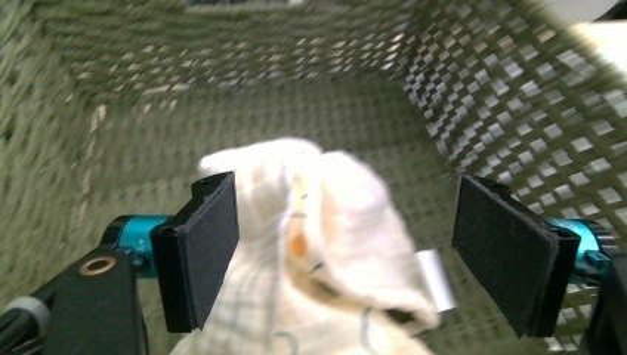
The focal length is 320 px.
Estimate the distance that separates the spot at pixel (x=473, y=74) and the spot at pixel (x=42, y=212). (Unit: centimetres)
25.5 cm
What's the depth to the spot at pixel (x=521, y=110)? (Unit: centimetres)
17.5 cm
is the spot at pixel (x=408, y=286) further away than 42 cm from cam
no
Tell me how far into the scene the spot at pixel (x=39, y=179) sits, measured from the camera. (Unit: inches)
6.2 in
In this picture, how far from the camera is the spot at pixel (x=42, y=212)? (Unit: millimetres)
158 mm
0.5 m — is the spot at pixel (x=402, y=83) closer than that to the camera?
yes
